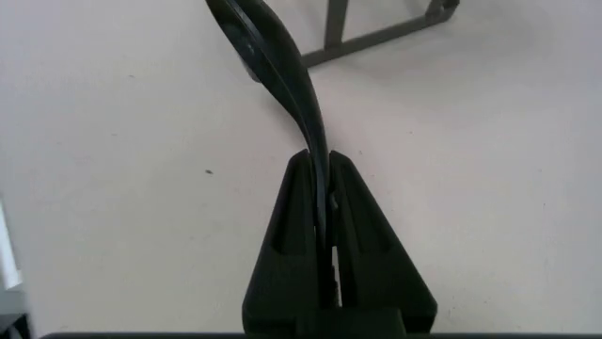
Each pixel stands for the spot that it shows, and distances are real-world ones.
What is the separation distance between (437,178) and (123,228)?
0.14m

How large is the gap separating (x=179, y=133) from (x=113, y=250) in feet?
0.19

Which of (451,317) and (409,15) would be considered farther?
(409,15)

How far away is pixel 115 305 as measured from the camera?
118 mm

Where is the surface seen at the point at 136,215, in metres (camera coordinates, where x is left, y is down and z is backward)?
(0.071, 0.020, -0.132)

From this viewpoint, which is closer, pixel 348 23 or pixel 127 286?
pixel 127 286

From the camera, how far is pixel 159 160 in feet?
0.46

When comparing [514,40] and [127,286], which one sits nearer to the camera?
[127,286]

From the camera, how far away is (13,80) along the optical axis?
153mm

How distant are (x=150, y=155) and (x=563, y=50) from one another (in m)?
0.25

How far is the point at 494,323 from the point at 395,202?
63mm

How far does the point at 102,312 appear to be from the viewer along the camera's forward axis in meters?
0.12

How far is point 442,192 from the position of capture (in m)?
0.14

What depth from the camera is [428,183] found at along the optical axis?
14.6cm

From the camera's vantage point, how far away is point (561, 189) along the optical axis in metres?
0.15

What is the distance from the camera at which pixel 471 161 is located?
152mm

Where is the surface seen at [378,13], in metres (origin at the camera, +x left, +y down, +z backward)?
(-0.047, -0.093, -0.180)

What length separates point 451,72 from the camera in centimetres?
17.2

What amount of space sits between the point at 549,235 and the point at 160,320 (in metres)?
0.17

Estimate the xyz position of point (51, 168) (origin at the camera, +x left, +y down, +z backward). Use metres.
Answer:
(0.114, -0.001, -0.137)

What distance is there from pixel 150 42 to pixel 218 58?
0.04 metres
